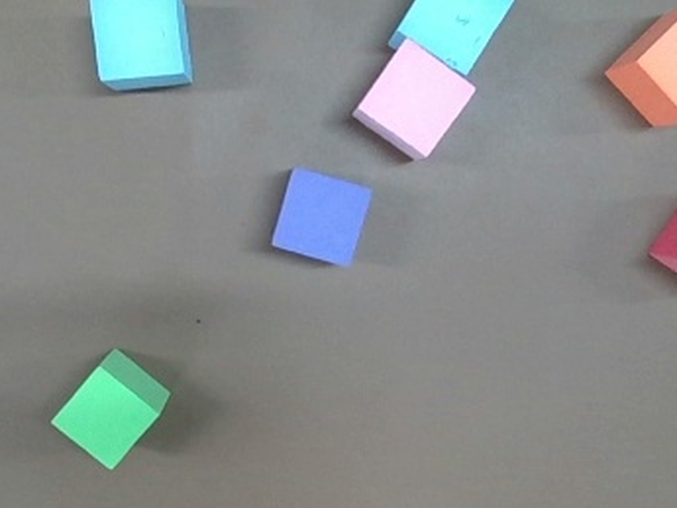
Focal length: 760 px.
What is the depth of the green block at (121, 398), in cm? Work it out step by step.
Actual size ≈ 7.7 cm
Edge pixels: (81, 446), (145, 371)
Size in the image = sqrt((145 - 81)^2 + (446 - 371)^2) = 99 px
Distance = focal length * actual size / size in the image = 760 * 7.7 / 99 = 59.1 cm
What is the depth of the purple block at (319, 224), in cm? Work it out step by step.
Actual size ≈ 6.0 cm
Edge pixels: (310, 257), (333, 178)
Size in the image = sqrt((333 - 310)^2 + (257 - 178)^2) = 82 px
Distance = focal length * actual size / size in the image = 760 * 6.0 / 82 = 55.6 cm
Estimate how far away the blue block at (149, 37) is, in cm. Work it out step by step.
Actual size ≈ 6.5 cm
Edge pixels: (95, 43), (187, 33)
Size in the image = sqrt((187 - 95)^2 + (43 - 33)^2) = 93 px
Distance = focal length * actual size / size in the image = 760 * 6.5 / 93 = 53.1 cm
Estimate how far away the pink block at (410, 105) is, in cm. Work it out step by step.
Actual size ≈ 6.4 cm
Edge pixels: (387, 139), (441, 64)
Size in the image = sqrt((441 - 387)^2 + (139 - 64)^2) = 92 px
Distance = focal length * actual size / size in the image = 760 * 6.4 / 92 = 52.9 cm
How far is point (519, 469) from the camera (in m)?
0.65
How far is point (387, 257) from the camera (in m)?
0.62
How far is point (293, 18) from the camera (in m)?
0.59
